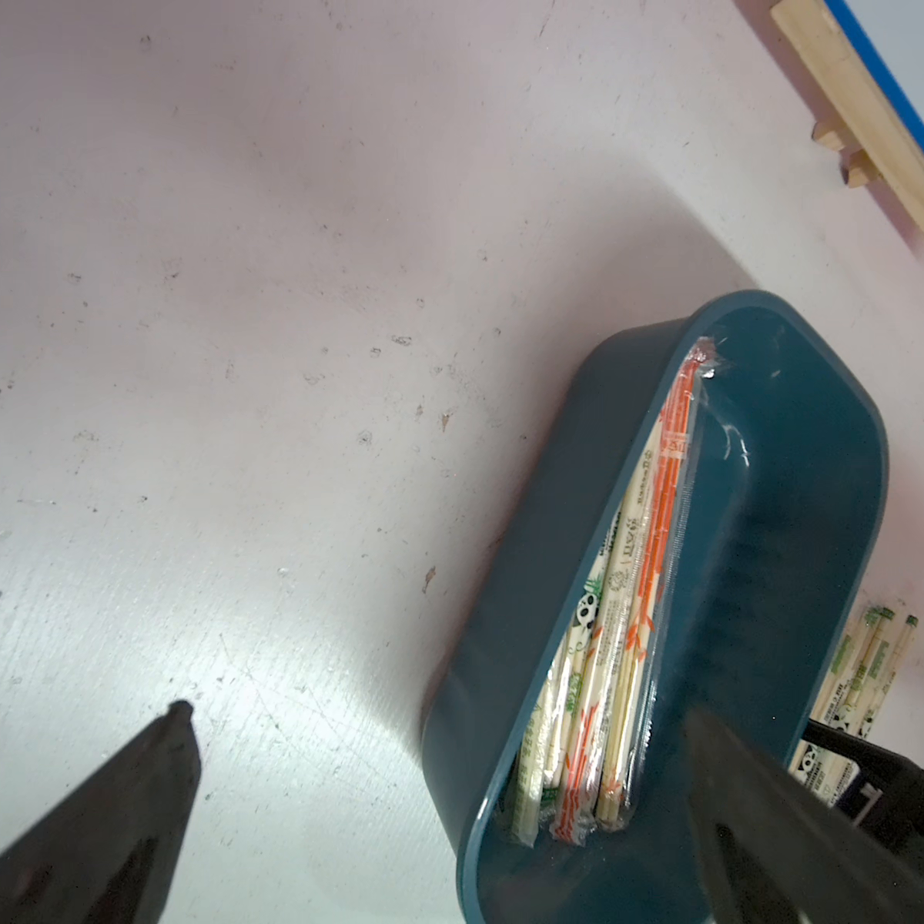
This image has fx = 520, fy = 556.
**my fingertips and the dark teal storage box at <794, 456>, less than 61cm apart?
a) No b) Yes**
b

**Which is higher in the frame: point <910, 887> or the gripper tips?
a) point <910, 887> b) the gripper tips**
b

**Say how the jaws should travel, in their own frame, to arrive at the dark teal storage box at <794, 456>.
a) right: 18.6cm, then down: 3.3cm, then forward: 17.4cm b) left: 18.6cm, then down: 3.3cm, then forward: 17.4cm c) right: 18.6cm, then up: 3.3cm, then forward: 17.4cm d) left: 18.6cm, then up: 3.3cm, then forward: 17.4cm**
a

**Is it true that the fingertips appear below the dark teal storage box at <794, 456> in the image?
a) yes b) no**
a

